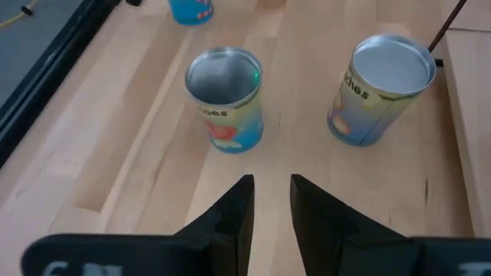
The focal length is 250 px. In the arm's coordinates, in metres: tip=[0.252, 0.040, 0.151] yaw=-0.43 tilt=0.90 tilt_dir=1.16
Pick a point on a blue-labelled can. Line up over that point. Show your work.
Blue-labelled can: pixel (193, 11)
Where the gripper would land: (264, 243)
Error right in the image ≈ -0.093 m
Error up in the image ≈ 0.316 m
Image right, in the arm's axes = (cos(yaw), sin(yaw)) = (cos(-0.43), sin(-0.43)) = (0.909, -0.417)
Image up, in the arm's axes = (-sin(yaw), cos(yaw)) = (0.417, 0.909)
Move = error right × image right + error up × image up = -0.093 × (0.909, -0.417) + 0.316 × (0.417, 0.909) = (0.047, 0.326) m
Goal = tip + move = (0.252, 0.040) + (0.047, 0.326) = (0.299, 0.366) m
Distance to move = √(0.047² + 0.326²) = 0.329 m
Lined up before moving (within 0.02 m)? 0.329 ≥ 0.02, so no
